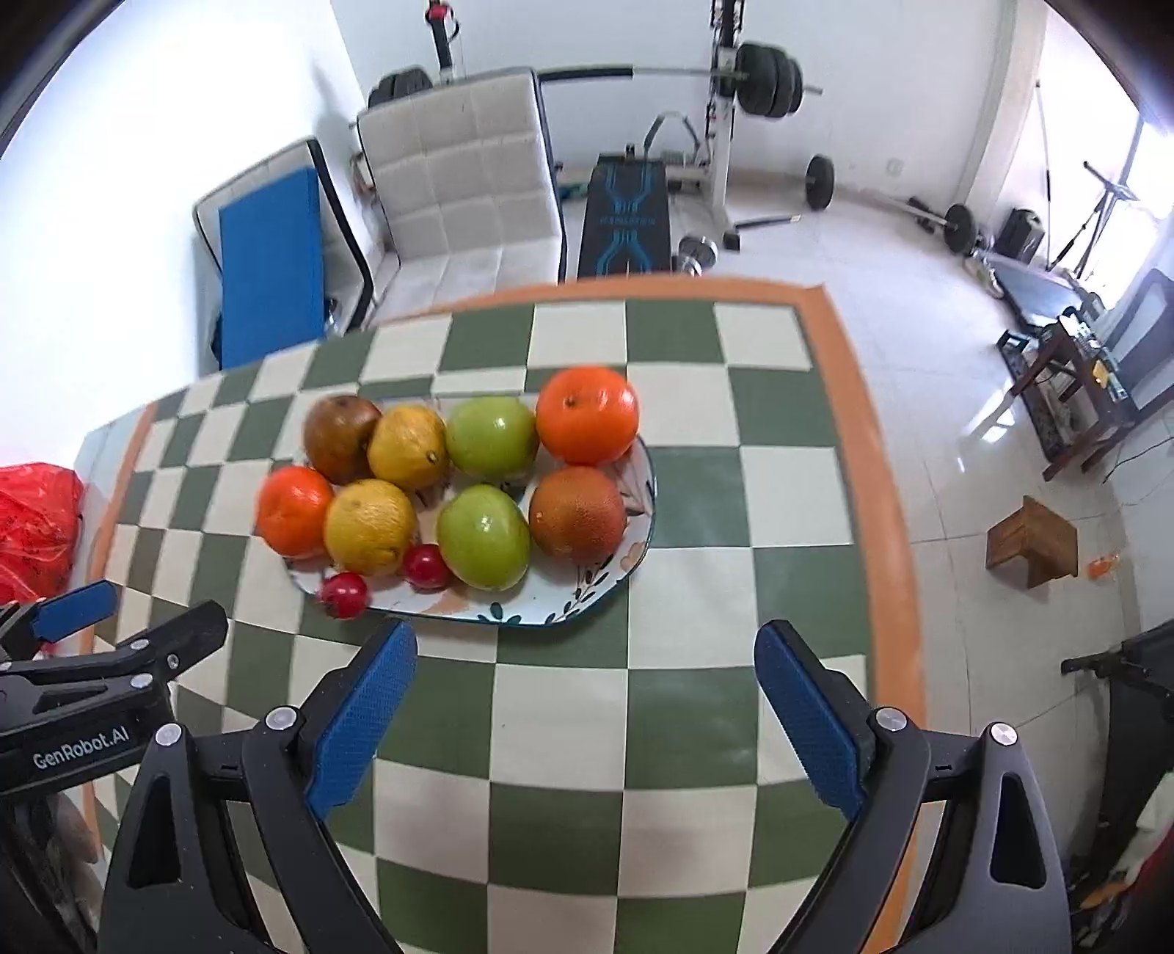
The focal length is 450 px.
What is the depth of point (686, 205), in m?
1.687
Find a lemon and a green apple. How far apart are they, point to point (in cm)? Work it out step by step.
Lemon: at (368, 531), depth ≈ 24.5 cm
Green apple: at (483, 534), depth ≈ 24.3 cm
Difference in the image plane ≈ 7.1 cm
Depth difference = 24.5 - 24.3 = 0.2 cm
Distance = √(difference in the image plane² + depth difference²) = √(7.1² + 0.2²) = 7.1 cm
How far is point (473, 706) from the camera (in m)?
0.256
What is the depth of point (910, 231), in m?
1.589
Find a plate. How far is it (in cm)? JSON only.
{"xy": [556, 591], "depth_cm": 26.8}
